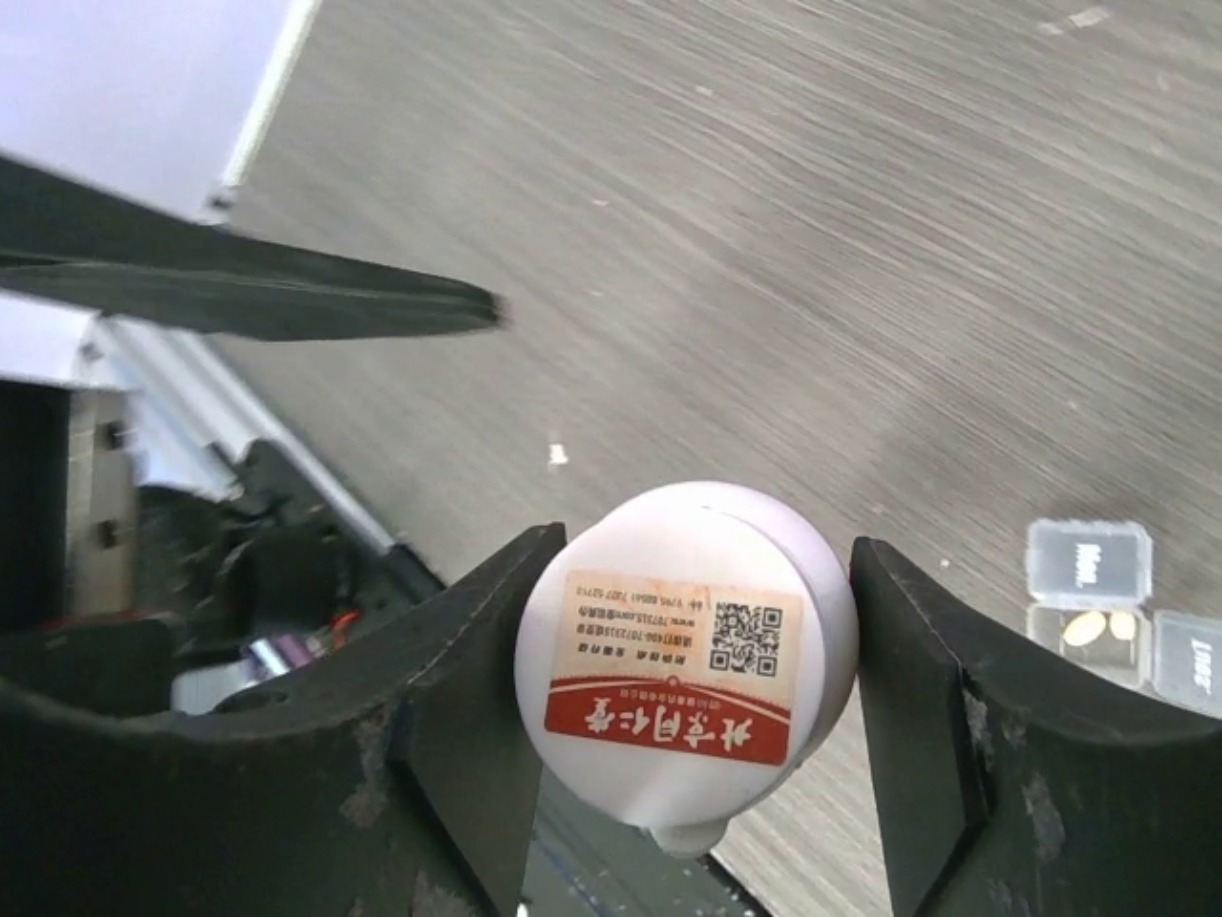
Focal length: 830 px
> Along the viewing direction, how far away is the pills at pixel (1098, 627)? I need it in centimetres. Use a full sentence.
From where the picture was taken, the pills at pixel (1098, 627) is about 30 cm away.
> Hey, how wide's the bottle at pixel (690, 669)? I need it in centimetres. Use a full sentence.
The true width of the bottle at pixel (690, 669) is 4 cm.
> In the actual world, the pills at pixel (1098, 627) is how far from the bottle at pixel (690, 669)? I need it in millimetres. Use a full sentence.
From the pills at pixel (1098, 627) to the bottle at pixel (690, 669) it is 247 mm.
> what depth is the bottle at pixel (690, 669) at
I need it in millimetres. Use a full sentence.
Along the camera's viewing axis, the bottle at pixel (690, 669) is 101 mm out.
